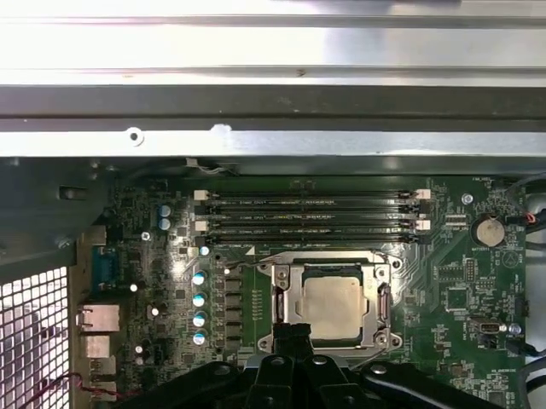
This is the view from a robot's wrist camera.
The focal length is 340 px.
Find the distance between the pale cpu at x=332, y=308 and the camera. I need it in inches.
9.1 inches
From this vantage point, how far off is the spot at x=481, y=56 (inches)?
10.5 inches
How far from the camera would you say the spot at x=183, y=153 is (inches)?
3.5 inches
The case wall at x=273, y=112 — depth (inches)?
3.5 inches
